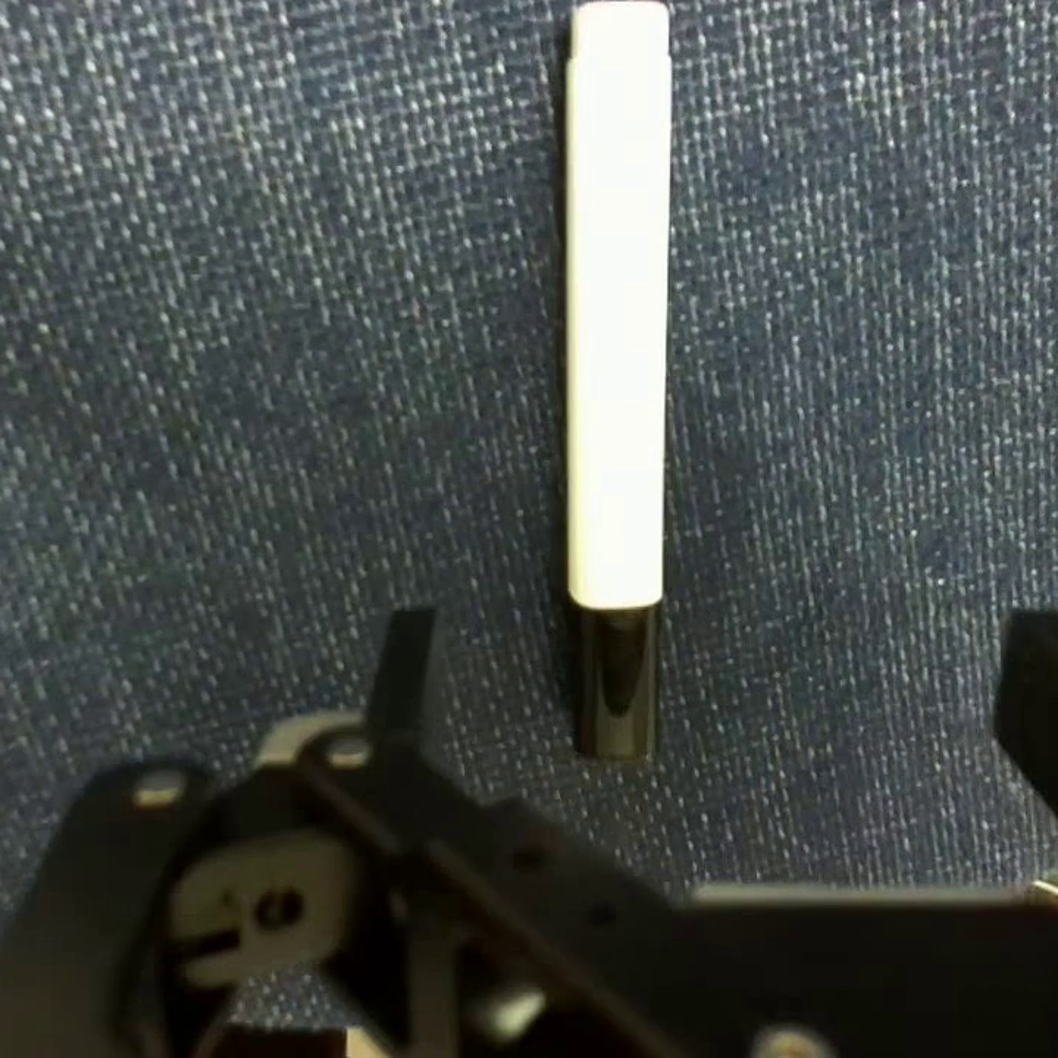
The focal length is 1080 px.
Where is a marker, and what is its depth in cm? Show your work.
Pixel: (617, 325)
Endpoints: (564, 379), (666, 381)
Apparent size = sqrt((666 - 564)**2 + (381 - 379)**2) = 102 px
True size ~ 1.9 cm
Distance = focal length * true size / apparent size = 1080 * 1.9 / 102 = 20.1 cm
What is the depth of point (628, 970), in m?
0.078
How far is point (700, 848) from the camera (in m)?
0.248
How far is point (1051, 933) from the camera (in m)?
0.092
